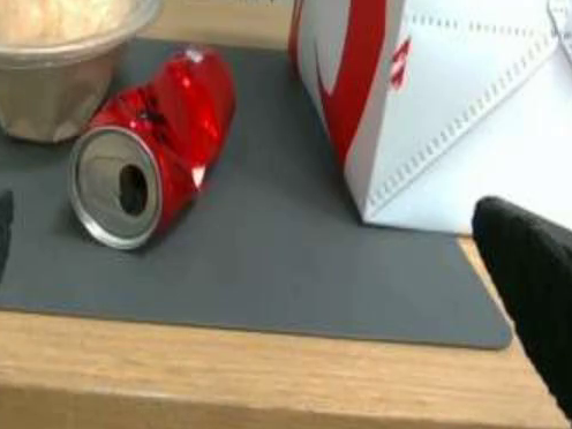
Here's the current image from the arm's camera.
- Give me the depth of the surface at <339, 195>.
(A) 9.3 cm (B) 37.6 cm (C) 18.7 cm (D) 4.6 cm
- B
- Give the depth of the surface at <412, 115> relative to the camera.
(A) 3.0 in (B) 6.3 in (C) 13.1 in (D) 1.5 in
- C
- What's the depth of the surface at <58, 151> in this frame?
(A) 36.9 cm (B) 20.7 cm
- A
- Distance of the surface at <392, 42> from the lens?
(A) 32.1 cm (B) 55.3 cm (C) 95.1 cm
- A
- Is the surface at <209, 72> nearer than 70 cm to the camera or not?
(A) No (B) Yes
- B
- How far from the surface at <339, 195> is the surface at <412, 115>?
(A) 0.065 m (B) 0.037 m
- A
